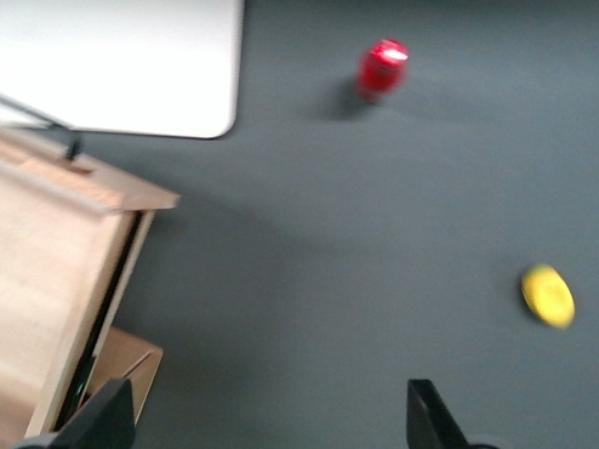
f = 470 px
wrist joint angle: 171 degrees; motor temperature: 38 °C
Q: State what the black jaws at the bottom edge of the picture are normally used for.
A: gripping and picking up objects
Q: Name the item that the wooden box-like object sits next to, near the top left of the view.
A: a white flat panel with rounded corners
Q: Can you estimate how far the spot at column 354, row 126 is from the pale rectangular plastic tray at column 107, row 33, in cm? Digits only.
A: 38.1
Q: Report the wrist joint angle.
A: 171 degrees
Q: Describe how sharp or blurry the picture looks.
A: The picture is somewhat blurry, with visible smearing on the red object and the wooden object.
